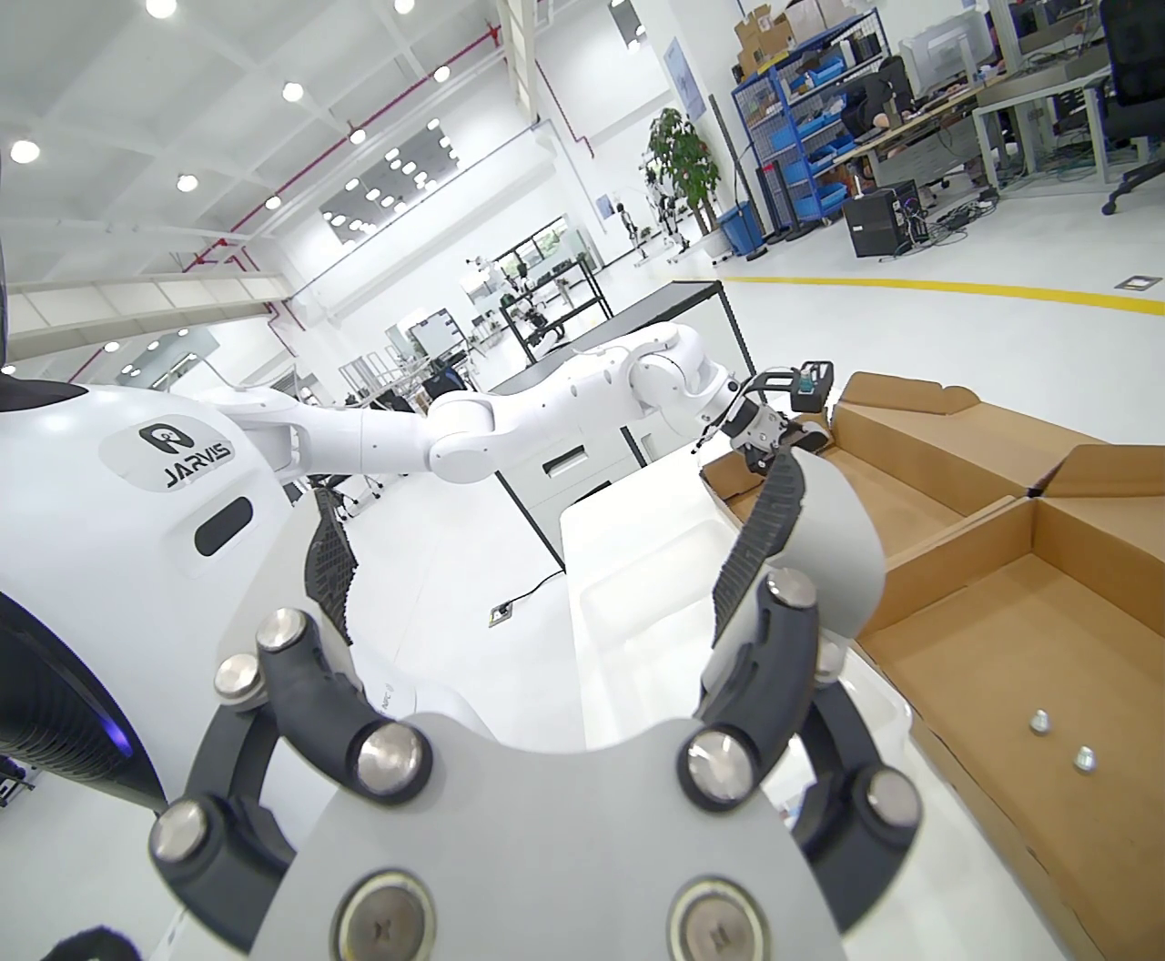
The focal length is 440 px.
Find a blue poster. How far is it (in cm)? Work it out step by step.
Position in the image: (678, 74)
Edge pixels: (668, 45), (700, 117)
Size in the image = √((700 - 668)² + (117 - 45)²) = 79 px
Real size ≈ 67.5 cm
Depth = focal length · real size / size in the image = 440 · 67.5 / 79 = 375.9 cm
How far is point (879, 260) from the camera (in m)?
3.030
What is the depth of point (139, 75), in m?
3.148
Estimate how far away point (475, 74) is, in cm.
537.4
